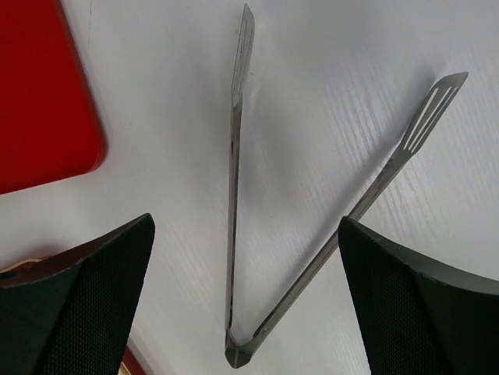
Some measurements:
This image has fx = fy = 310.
fingertip approach distance the shallow red tray near (x=51, y=129) - 111 millimeters
the shallow red tray near (x=51, y=129) L/R of the fingertips - left
